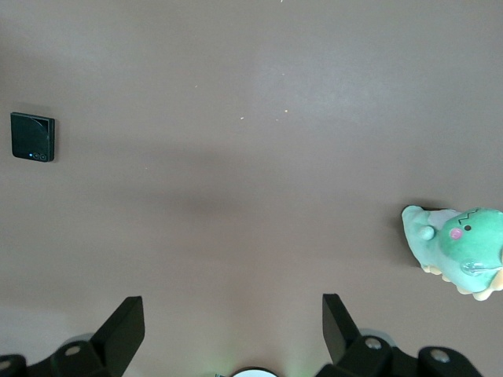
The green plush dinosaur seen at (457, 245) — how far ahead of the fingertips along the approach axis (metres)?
0.260
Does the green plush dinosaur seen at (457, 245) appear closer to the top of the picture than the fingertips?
yes
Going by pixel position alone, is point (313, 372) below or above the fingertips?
below
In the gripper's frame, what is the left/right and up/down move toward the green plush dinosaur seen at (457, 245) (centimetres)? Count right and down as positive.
+30.5, +5.1
